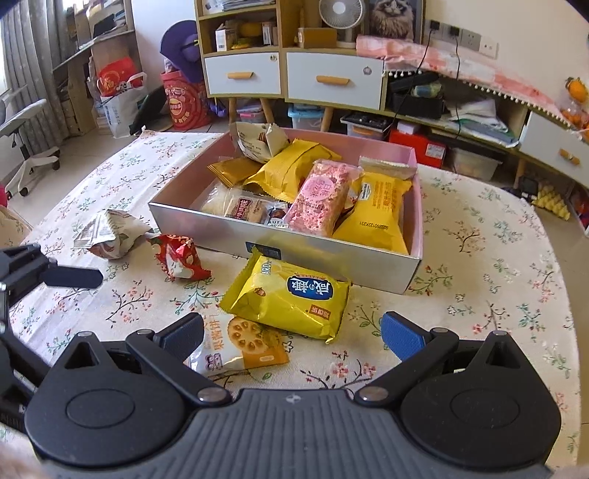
If the red pack at <176, 255> and the pink snack packet at <313, 213> were swept leftward together in the camera's view, which of the pink snack packet at <313, 213> or the red pack at <176, 255> would be at the back, liable to be bumped from behind?
Answer: The pink snack packet.
If this photo were rotated a quarter turn counterclockwise, would the red pack at <176, 255> end up below or above the yellow packet at <281, 295>?
Answer: Below.
If you scatter-plot the objects' pixel coordinates on matplotlib's default y-up axes without inverting them, which of the pink snack packet at <313, 213> or the yellow packet at <281, 295> is plotted lower?
Answer: The pink snack packet.
